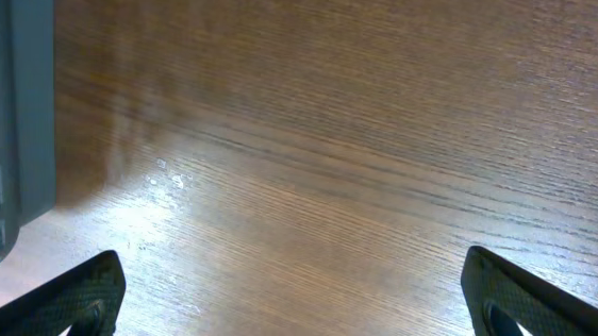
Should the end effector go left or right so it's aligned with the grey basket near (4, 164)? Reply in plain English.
Horizontally, the grey basket near (4, 164) is offset from the gripper to the left.

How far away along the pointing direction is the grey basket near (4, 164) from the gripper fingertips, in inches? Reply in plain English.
The fingertips would come level with the grey basket near (4, 164) after a forward move of 3.6 inches.

